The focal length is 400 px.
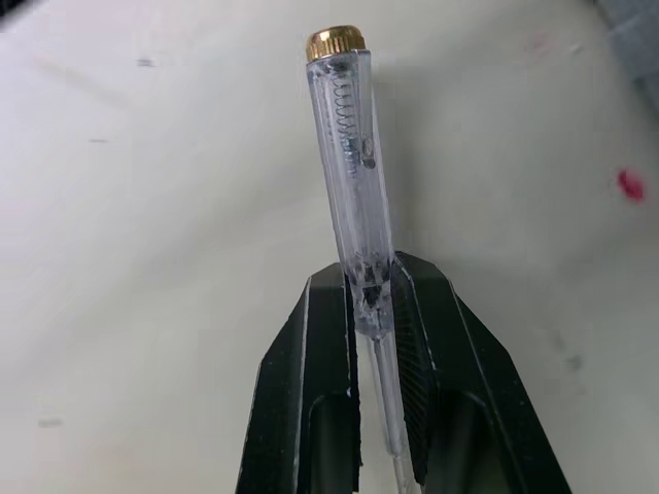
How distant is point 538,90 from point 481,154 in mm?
21

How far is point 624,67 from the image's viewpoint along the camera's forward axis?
0.097 metres

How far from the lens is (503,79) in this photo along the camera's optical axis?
0.098m

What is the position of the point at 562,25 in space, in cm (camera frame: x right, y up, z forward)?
(5.6, 5.3, 9.6)

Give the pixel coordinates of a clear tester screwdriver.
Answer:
(350, 154)

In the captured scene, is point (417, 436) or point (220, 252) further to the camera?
point (220, 252)

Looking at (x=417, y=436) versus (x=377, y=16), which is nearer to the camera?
(x=417, y=436)

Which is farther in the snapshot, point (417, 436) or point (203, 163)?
point (203, 163)

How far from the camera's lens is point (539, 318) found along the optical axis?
10.5 centimetres

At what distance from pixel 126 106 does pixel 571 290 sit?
0.125 metres

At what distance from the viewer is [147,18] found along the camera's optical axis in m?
0.101

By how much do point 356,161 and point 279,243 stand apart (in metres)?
0.030

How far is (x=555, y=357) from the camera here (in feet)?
0.350

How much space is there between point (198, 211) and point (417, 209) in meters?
0.056

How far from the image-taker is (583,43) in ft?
0.316

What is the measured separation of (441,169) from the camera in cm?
10.1

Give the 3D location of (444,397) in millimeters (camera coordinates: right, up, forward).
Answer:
(17, -23, 60)

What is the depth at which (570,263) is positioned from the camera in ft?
0.340
